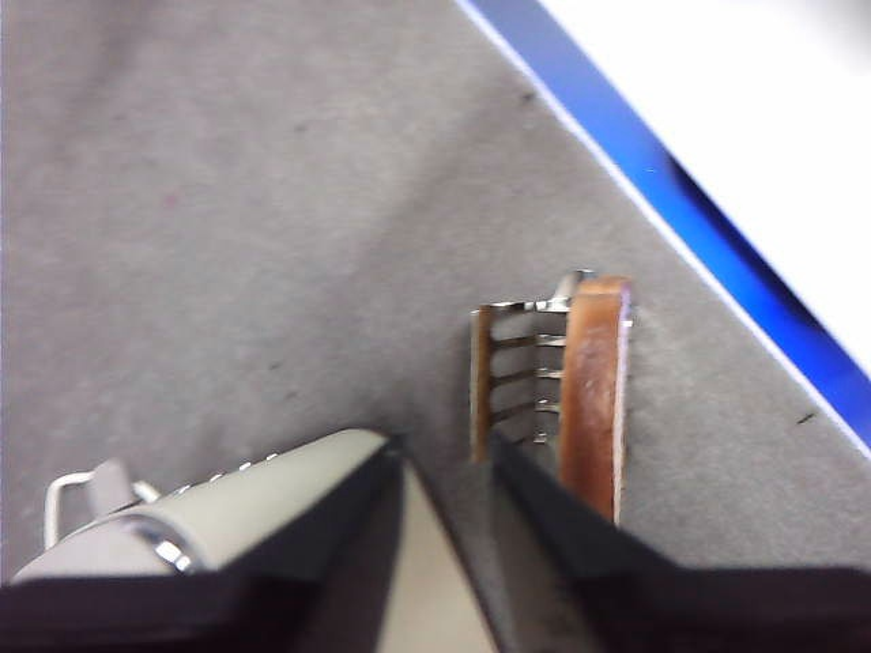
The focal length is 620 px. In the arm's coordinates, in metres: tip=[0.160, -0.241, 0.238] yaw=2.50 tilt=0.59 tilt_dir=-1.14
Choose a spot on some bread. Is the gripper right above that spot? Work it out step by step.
Bread: at (596, 395)
Where the gripper would land: (586, 398)
Offset right in the image ≈ 0.003 m
Offset up in the image ≈ 0.001 m
Image right, in the arm's axes = (cos(yaw), sin(yaw)) = (cos(2.50), sin(2.50)) = (-0.801, 0.598)
Image up, in the arm's axes = (-sin(yaw), cos(yaw)) = (-0.598, -0.801)
Move = offset right × image right + offset up × image up = 0.003 × (-0.801, 0.598) + 0.001 × (-0.598, -0.801) = (-0.003, 0.001) m
New position = tip + move = (0.160, -0.241) + (-0.003, 0.001) = (0.157, -0.240) m
Length of the move = √((-0.003)² + 0.001²) = 0.003 m
Lined up (within 0.02 m)? 0.003 < 0.02, so yes
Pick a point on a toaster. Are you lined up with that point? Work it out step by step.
Toaster: at (259, 502)
Where the gripper would land: (586, 398)
Offset right in the image ≈ -0.149 m
Offset up in the image ≈ -0.061 m
Image right, in the arm's axes = (cos(yaw), sin(yaw)) = (cos(2.50), sin(2.50)) = (-0.801, 0.598)
Image up, in the arm's axes = (-sin(yaw), cos(yaw)) = (-0.598, -0.801)
Move = offset right × image right + offset up × image up = -0.149 × (-0.801, 0.598) + (-0.061) × (-0.598, -0.801) = (0.156, -0.040) m
New position = tip + move = (0.160, -0.241) + (0.156, -0.040) = (0.316, -0.281) m
Length of the move = √(0.156² + (-0.040)²) = 0.161 m
Lined up (within 0.02 m)? 0.161 ≥ 0.02, so no
